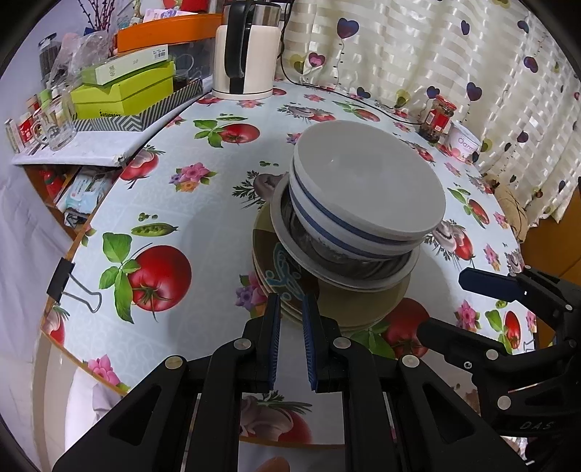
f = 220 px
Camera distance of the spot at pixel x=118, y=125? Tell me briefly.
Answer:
Close to 11.4 inches.
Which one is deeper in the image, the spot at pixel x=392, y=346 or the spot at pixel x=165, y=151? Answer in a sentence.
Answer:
The spot at pixel x=165, y=151 is the more distant one.
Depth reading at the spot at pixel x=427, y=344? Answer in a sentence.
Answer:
I'd say 3.9 inches.
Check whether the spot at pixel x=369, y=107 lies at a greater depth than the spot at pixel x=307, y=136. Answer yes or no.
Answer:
yes
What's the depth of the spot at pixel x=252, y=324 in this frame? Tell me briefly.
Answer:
3.7 inches.
